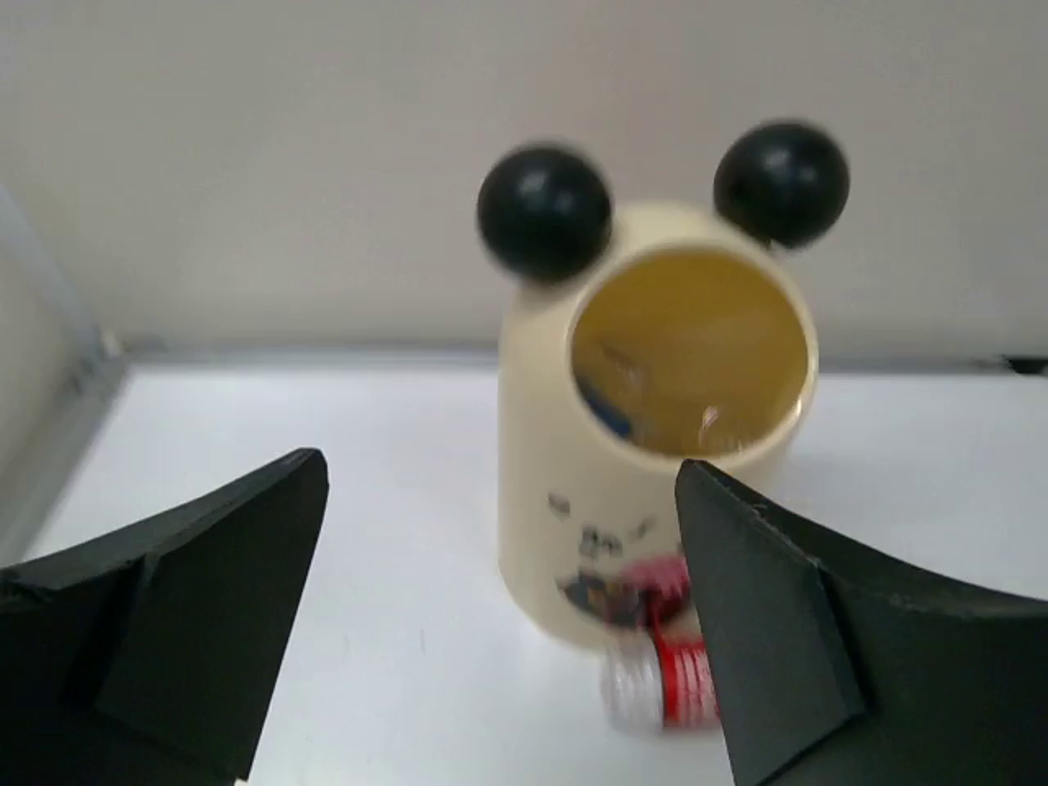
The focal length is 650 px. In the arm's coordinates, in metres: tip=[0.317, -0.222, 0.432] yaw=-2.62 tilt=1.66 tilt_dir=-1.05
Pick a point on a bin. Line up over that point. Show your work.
Bin: at (655, 475)
Spot straight below the gripper: below the picture
Gap right in the picture ~ 0.084 m
Gap up in the picture ~ 0.124 m
Picture right, in the arm's axes = (cos(yaw), sin(yaw)) = (cos(-2.62), sin(-2.62)) = (-0.867, -0.498)
Picture up, in the arm's axes = (-sin(yaw), cos(yaw)) = (0.498, -0.867)
Move = gap right * picture right + gap up * picture up = 0.084 * (-0.867, -0.498) + 0.124 * (0.498, -0.867) = (-0.011, -0.149) m
Target = tip + move = (0.317, -0.222) + (-0.011, -0.149) = (0.306, -0.371) m
Length of the move = sqrt((-0.011)**2 + (-0.149)**2) = 0.149 m
Lined up already (within 0.02 m)? 0.149 >= 0.02, so no
